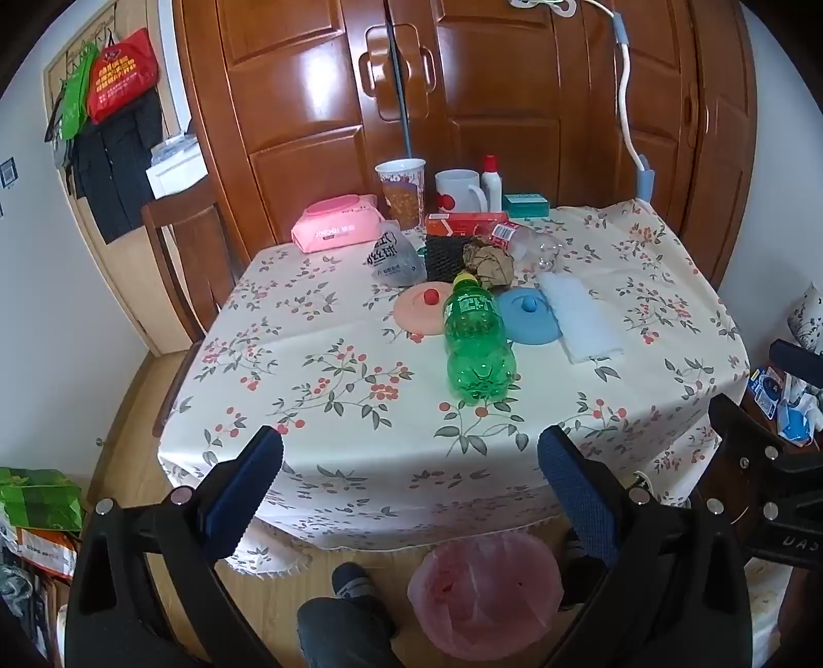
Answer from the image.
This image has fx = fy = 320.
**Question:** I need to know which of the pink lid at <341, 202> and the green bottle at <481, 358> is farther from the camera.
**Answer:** The pink lid.

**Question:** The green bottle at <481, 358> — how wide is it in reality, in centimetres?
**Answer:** 5 centimetres.

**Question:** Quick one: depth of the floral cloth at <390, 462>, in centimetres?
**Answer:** 26 centimetres.

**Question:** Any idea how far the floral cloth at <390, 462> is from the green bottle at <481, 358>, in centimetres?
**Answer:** 12 centimetres.

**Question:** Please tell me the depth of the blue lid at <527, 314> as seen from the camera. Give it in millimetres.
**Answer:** 349 millimetres.

